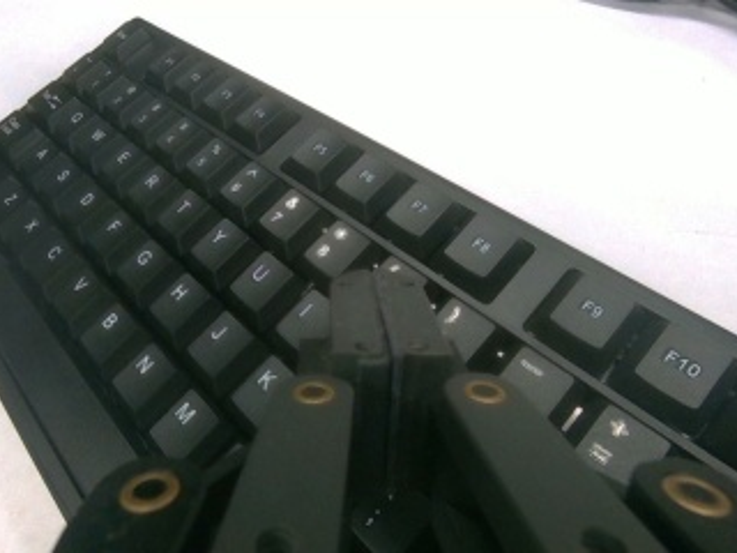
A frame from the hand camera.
spatial distance the spot at pixel (173, 277) to the spot at pixel (682, 40) (inches): 7.3
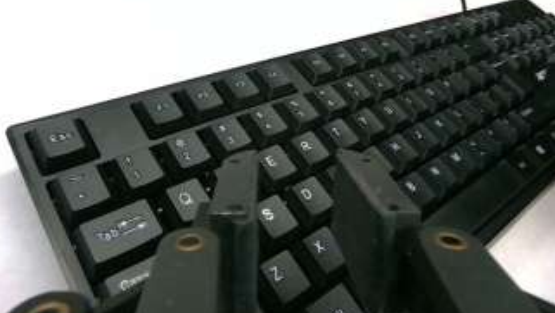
spatial distance the spot at pixel (199, 158) to the spot at pixel (523, 102) (inches): 8.5
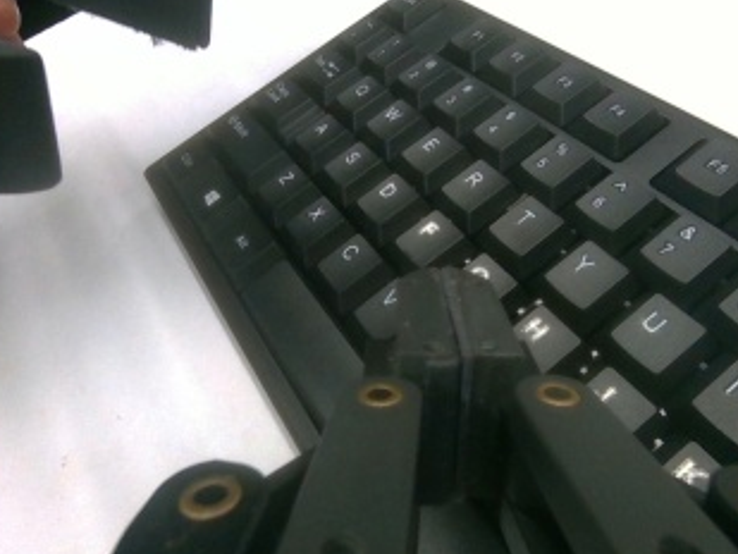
spatial distance the spot at pixel (345, 204) to the spot at pixel (314, 84) (inches): 2.2
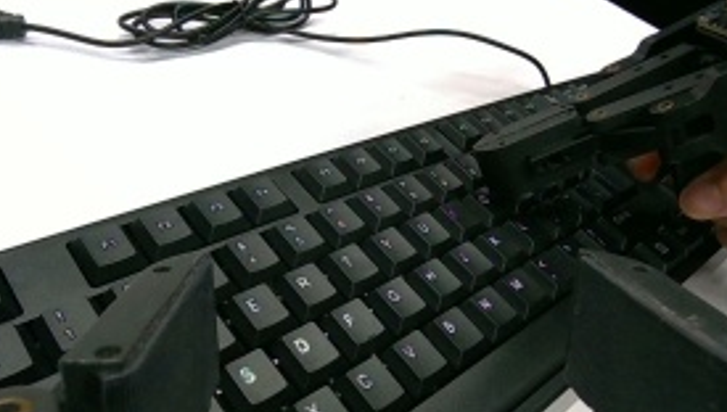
spatial distance the spot at pixel (191, 291) to the spot at pixel (585, 25) (inches): 19.5
